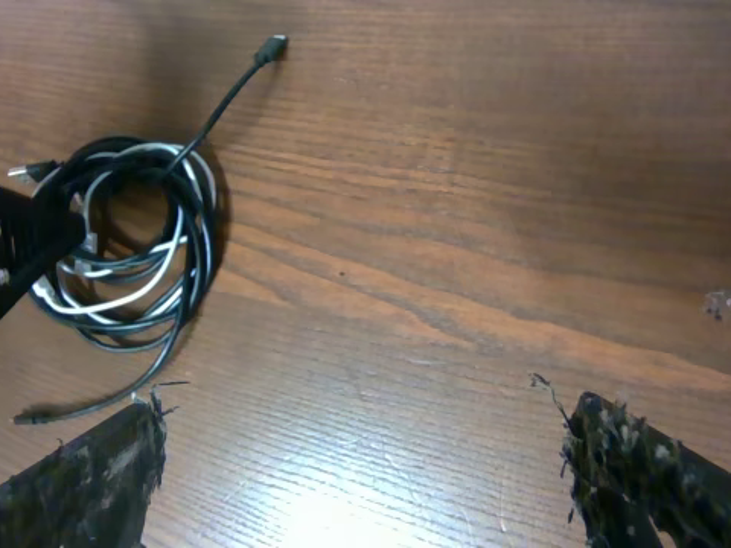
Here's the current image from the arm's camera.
1. Checking: how far is pixel (497, 28) from my camera right now?
[A] 279 mm
[B] 441 mm
[C] 1095 mm
[D] 695 mm
[A] 279 mm
2. How much is the distance from pixel (244, 460) to pixel (410, 72)?
[A] 486 mm
[B] 1942 mm
[C] 243 mm
[D] 972 mm
[C] 243 mm
3. From where this photo was taken, how far away is pixel (495, 369)?
[A] 384 mm
[B] 107 mm
[C] 251 mm
[D] 164 mm
[C] 251 mm
4. the camera and pixel (119, 248) more than 200 mm apart?
[A] Yes
[B] No
[A] Yes
